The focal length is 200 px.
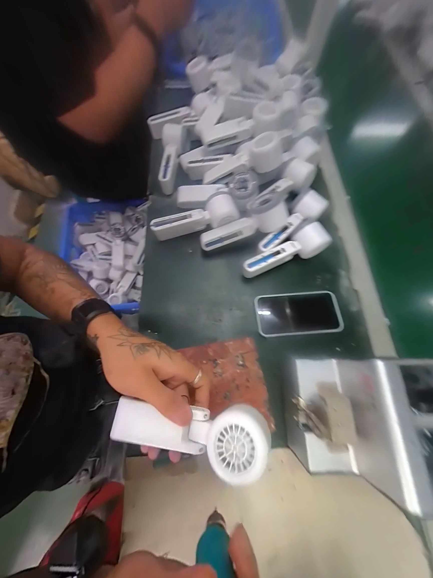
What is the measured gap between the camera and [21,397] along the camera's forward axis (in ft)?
0.822

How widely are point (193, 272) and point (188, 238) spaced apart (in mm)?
77

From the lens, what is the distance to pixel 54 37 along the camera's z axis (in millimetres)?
243

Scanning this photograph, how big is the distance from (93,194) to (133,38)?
511mm

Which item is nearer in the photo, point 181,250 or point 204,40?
point 181,250

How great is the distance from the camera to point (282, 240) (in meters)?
0.371

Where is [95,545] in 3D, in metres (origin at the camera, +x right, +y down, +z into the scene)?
(-0.122, 0.259, 0.203)

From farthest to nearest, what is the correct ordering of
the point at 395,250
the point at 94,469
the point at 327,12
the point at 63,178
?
the point at 395,250
the point at 63,178
the point at 327,12
the point at 94,469

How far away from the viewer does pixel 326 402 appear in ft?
0.782

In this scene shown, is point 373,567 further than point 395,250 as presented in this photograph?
No

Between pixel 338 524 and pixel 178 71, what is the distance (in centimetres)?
93.6

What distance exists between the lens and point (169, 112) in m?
0.454

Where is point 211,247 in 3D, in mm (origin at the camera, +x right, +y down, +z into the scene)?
(-9, -79, 384)

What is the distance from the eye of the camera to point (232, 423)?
192 mm

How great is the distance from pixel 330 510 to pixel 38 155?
1026 millimetres

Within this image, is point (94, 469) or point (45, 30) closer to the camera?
point (45, 30)

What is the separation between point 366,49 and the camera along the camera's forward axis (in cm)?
70.8

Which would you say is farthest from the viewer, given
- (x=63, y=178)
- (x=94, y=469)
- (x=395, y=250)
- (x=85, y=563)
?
(x=395, y=250)

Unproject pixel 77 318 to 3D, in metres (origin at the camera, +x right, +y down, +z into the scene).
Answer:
(-0.174, 0.037, 0.251)

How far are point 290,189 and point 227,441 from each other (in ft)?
1.450

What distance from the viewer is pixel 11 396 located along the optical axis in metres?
0.237

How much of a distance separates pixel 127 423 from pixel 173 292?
0.706 feet

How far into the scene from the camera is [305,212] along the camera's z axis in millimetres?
388
